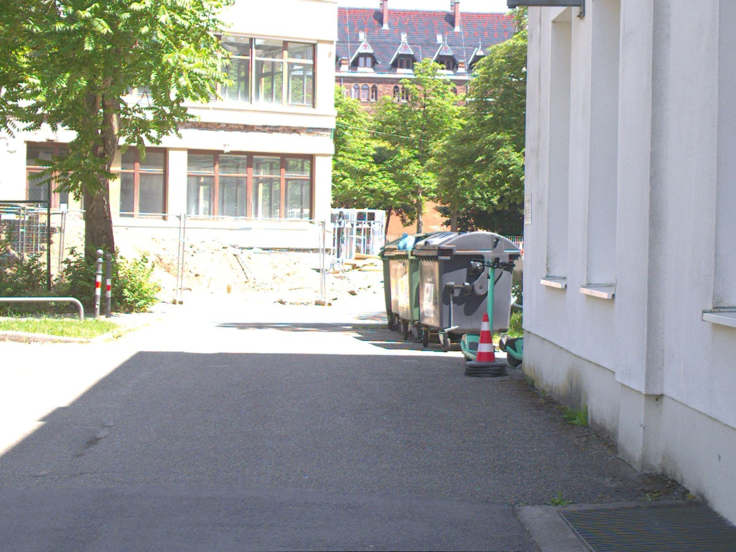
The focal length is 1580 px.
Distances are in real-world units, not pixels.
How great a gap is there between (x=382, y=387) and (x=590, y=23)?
4.08m

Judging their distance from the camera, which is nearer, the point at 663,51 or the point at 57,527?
the point at 57,527

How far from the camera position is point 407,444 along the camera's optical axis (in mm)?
10895

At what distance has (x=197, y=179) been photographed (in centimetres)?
5592

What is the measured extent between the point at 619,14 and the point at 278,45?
157 ft

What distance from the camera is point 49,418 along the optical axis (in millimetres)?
12079

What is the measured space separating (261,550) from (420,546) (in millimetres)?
745

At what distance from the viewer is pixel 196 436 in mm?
11229

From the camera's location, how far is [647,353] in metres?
9.51

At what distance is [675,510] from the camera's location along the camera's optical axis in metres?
8.35

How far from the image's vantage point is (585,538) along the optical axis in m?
7.65

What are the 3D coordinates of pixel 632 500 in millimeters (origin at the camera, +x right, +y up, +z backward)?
(1450, -1223, -8635)

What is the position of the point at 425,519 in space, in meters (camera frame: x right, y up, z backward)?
(0.30, -1.25, -8.13)

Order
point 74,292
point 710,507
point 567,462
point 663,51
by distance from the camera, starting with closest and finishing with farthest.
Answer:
point 710,507 → point 663,51 → point 567,462 → point 74,292

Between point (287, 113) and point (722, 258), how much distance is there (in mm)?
49907

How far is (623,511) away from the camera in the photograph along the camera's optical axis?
8.40m

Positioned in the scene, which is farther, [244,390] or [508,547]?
[244,390]

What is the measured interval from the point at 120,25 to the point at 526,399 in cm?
1244

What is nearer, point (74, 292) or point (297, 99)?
point (74, 292)

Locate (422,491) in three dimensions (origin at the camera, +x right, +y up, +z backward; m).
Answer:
(0.31, -1.21, -8.93)

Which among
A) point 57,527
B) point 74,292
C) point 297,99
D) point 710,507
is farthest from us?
point 297,99

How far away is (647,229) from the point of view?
9579mm

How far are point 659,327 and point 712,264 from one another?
2.90 ft
